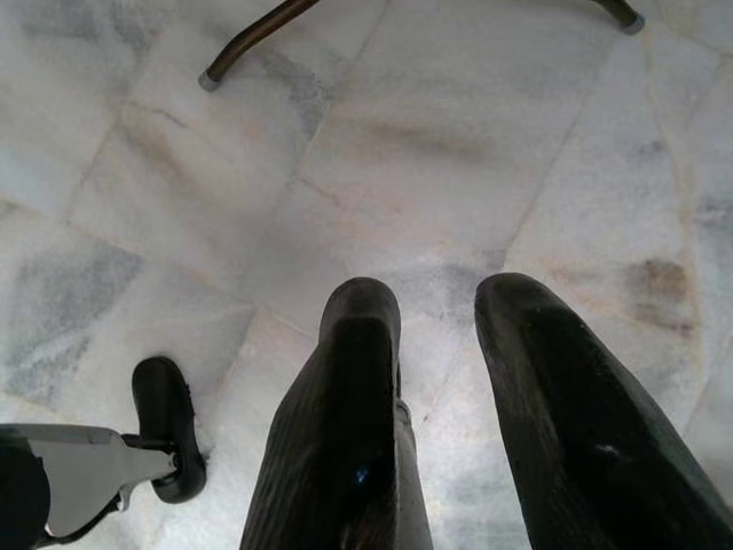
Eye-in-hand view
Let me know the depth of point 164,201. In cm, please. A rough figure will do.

66 cm

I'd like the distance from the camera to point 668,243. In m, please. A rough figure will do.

0.65 m

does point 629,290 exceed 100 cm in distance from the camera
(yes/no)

no

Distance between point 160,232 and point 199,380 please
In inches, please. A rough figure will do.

9 in

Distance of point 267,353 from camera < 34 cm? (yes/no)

no

